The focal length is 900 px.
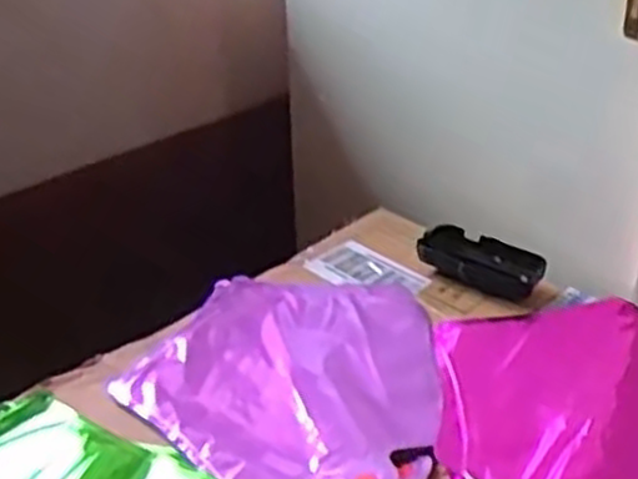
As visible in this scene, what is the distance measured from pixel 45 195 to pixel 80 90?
136 mm

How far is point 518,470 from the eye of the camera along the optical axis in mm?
587

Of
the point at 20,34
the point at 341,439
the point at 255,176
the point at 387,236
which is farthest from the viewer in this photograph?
the point at 255,176

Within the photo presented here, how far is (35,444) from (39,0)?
0.567 meters

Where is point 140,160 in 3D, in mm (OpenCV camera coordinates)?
(-235, -106, 1205)

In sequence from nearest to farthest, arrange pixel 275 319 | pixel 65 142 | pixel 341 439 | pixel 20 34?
pixel 341 439
pixel 275 319
pixel 20 34
pixel 65 142

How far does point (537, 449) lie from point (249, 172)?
0.834 metres

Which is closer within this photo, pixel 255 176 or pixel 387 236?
pixel 387 236

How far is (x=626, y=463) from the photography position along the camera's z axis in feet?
1.954

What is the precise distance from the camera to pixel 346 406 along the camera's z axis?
649 mm

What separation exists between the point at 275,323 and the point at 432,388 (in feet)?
0.489

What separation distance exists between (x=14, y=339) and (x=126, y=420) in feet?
1.911

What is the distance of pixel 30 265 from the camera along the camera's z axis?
45.16 inches

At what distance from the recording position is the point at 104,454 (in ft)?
2.063

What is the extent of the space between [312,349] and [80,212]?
56.3cm

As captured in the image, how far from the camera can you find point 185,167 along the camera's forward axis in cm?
127.0

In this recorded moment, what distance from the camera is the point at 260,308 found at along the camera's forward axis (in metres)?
0.763

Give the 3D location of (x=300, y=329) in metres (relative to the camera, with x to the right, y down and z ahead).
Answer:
(-0.015, 0.073, 0.736)

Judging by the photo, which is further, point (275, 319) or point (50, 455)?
point (275, 319)

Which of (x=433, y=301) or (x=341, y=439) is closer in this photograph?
(x=341, y=439)

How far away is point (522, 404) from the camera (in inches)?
25.29

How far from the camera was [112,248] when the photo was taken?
1255mm

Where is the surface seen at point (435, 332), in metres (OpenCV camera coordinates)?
(0.094, 0.075, 0.726)
